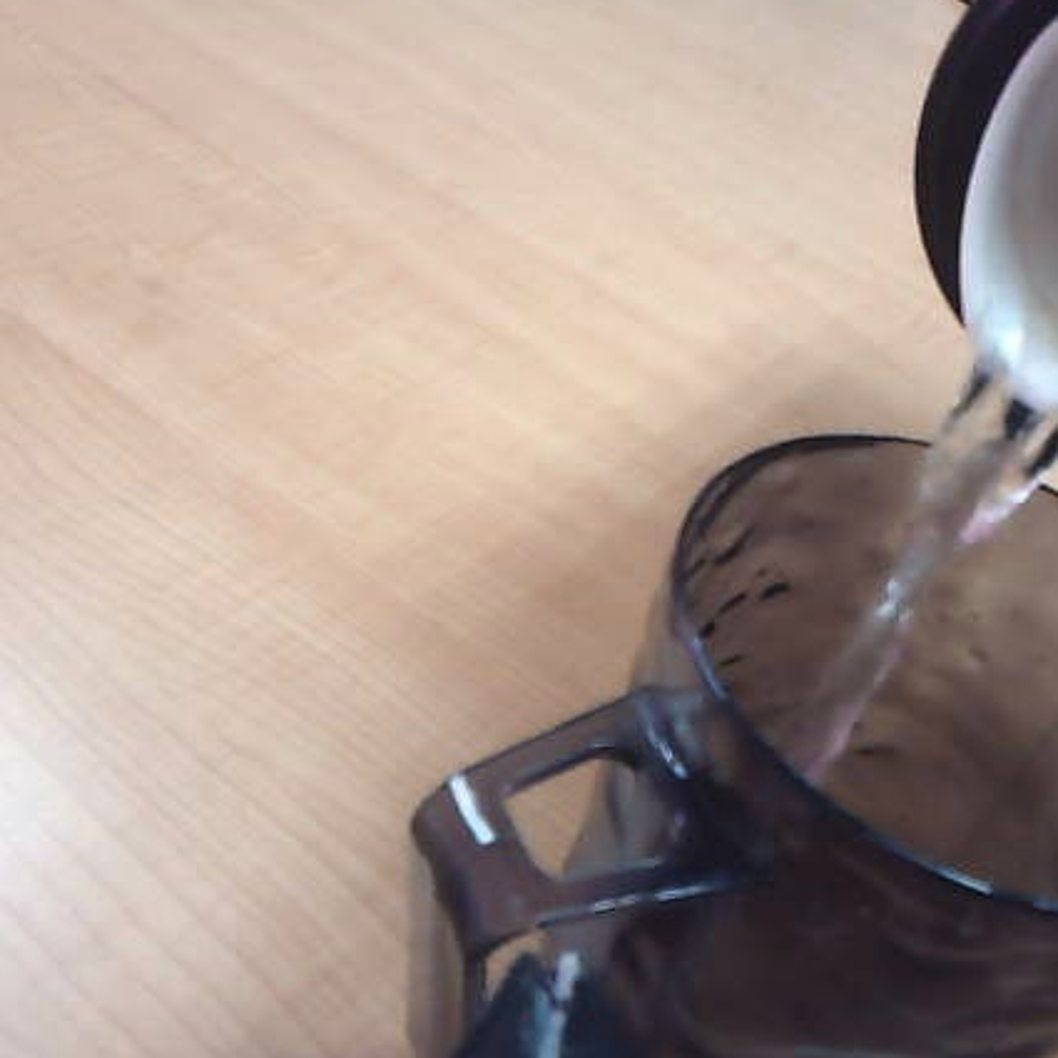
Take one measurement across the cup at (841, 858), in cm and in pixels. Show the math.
Real size ≈ 6.5 cm
Opposite edges: (636, 674), (1056, 1051)
Size in pixels = √((1056 − 636)² + (1051 − 674)²) = 564 px
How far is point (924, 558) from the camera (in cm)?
17.1
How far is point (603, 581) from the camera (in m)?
0.266
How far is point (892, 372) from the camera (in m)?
0.377
